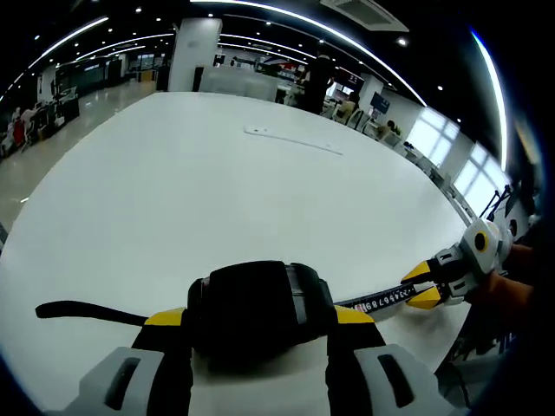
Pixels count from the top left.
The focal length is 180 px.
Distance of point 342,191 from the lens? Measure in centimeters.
around 31.1 centimeters
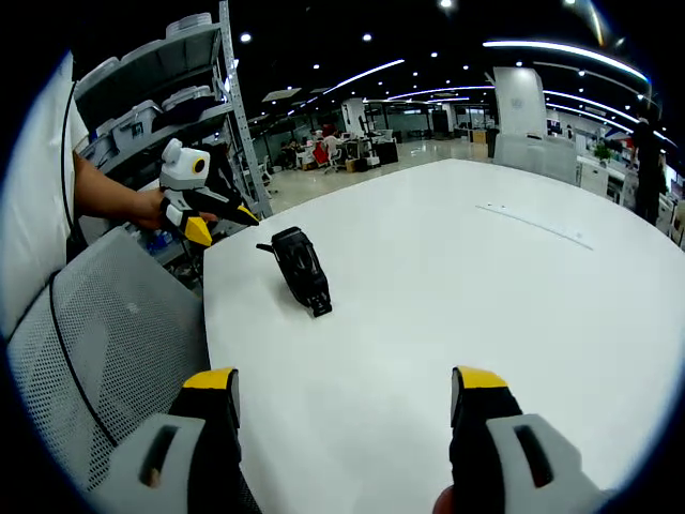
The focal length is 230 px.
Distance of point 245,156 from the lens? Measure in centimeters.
around 91.3 centimeters
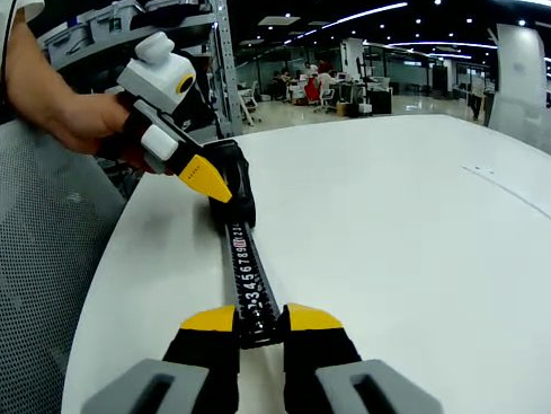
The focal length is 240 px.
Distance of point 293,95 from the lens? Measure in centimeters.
around 506.6 centimeters
